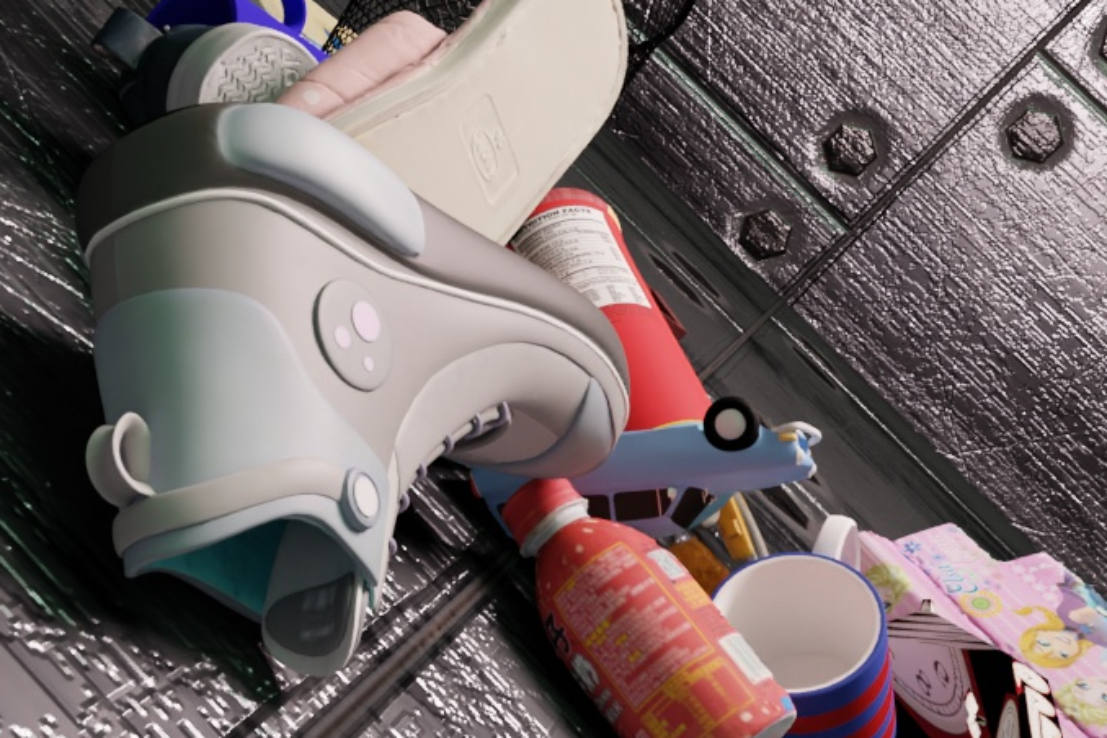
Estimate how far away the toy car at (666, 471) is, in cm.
65.3
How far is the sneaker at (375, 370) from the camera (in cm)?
49.7
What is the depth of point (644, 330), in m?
0.814
